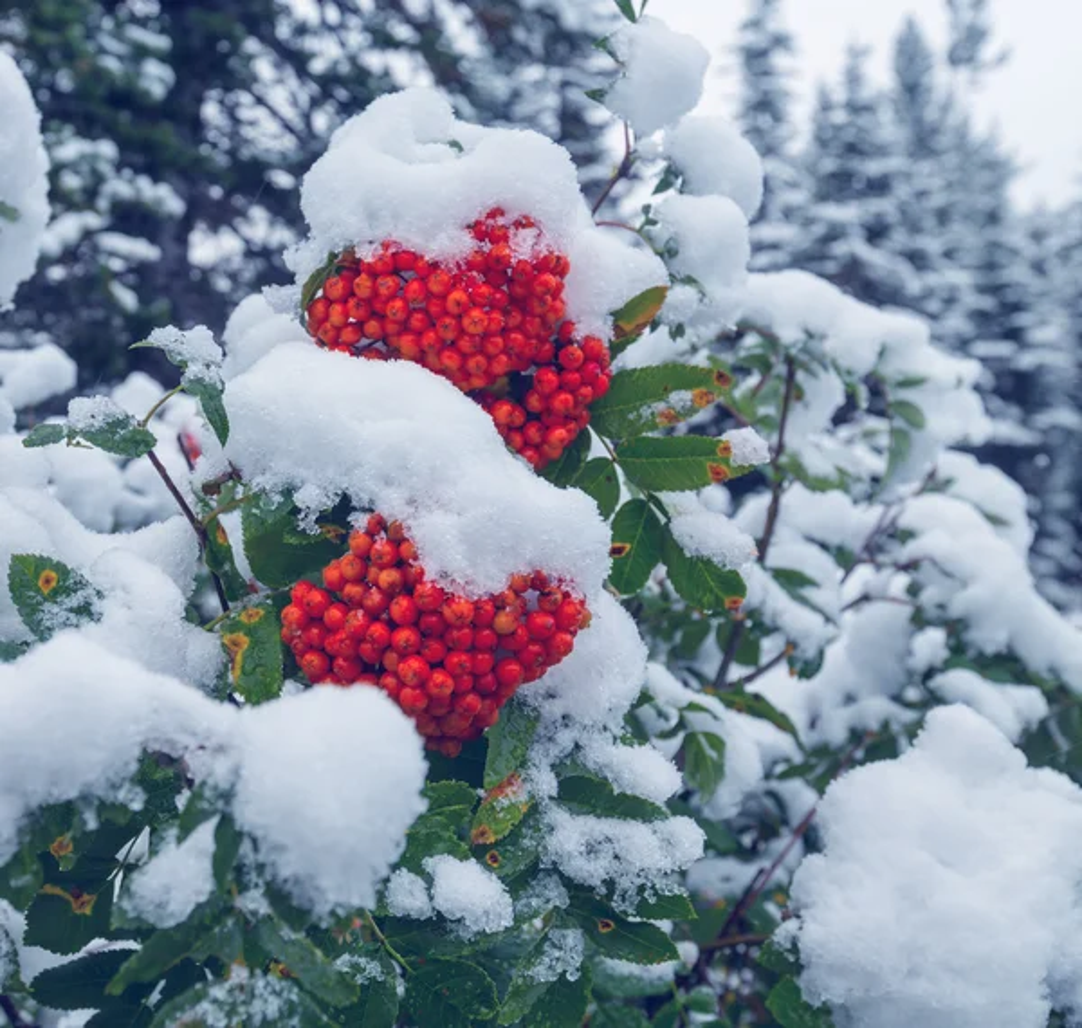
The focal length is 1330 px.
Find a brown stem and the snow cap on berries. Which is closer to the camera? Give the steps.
Brown stem: pixel (769, 520), depth ≈ 71.4 cm
Snow cap on berries: pixel (457, 190), depth ≈ 45.6 cm
Compare the depths: 45.6 < 71.4
Closer: snow cap on berries
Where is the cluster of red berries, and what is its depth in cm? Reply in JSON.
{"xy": [426, 633], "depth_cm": 40.8}
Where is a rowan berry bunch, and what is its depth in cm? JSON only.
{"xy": [475, 327], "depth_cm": 43.6}
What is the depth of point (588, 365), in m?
0.46
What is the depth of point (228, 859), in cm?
35.3
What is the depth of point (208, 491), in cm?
45.3
